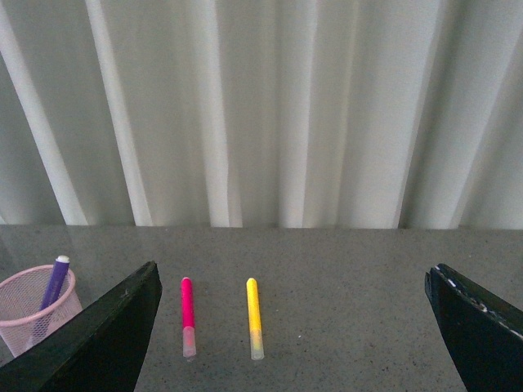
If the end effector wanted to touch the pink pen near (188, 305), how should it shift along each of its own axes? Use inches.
You'd move 4.4 inches to the left, 11.3 inches down and 9.6 inches forward.
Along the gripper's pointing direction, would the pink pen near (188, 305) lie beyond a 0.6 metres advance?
no
